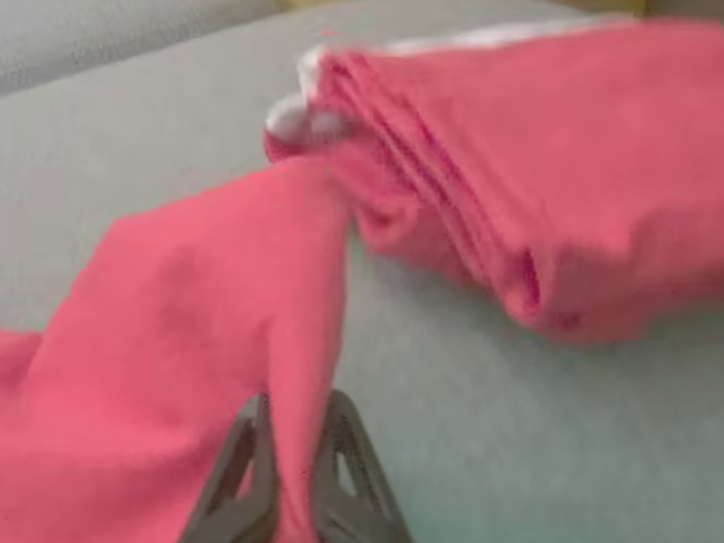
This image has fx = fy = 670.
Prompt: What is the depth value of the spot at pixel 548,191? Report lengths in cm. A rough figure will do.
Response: 18 cm.

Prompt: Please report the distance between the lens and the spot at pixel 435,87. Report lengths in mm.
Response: 207 mm.

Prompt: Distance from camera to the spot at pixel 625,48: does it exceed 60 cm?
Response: No.

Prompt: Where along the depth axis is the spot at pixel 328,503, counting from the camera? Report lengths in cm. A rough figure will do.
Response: 8 cm.

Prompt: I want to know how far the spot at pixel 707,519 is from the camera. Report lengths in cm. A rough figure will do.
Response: 15 cm.

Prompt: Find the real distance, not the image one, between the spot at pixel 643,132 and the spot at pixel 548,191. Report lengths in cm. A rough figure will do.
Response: 4 cm.

